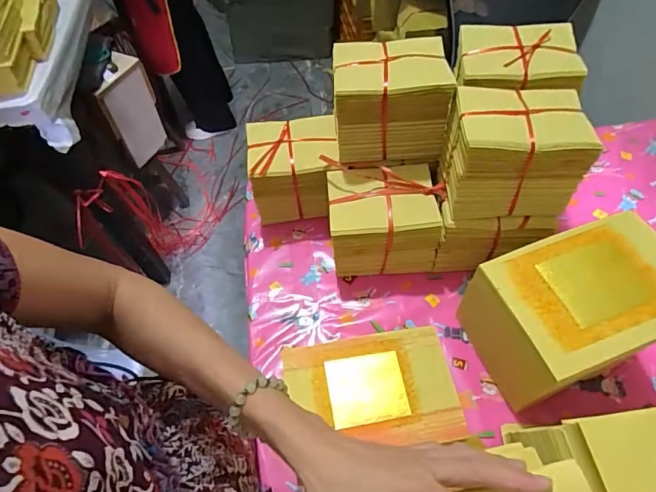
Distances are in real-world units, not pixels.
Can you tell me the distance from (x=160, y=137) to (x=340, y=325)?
1.021 m

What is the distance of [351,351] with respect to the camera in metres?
0.641

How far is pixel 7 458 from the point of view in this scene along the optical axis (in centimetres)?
19.8

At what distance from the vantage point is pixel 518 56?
59.9 centimetres

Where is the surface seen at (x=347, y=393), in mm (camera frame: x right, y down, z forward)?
(29, 208, 616)

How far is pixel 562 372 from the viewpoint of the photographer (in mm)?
469

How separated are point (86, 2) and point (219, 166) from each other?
27.03 inches

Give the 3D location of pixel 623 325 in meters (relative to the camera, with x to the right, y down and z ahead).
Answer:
(0.339, 0.091, 0.494)

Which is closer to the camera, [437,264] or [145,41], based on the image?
[437,264]

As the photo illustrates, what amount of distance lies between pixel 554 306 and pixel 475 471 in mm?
283

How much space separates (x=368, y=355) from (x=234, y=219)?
46.41 inches

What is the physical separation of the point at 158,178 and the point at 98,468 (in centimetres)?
158.5

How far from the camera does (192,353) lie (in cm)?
35.2

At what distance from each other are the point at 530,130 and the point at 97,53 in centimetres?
123.6

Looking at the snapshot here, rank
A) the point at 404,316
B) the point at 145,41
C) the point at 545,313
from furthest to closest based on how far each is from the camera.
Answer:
the point at 145,41, the point at 404,316, the point at 545,313

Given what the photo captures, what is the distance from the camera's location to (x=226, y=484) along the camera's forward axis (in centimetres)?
41.4

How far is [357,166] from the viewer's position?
681 mm

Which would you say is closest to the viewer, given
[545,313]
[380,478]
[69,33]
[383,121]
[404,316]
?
[380,478]

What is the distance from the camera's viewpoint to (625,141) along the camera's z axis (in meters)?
0.848

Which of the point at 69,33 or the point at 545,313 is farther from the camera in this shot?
the point at 69,33

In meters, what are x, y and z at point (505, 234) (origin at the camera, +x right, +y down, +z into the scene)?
(0.266, -0.017, 0.645)

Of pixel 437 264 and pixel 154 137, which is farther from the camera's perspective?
pixel 154 137

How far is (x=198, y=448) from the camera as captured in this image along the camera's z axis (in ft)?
1.368
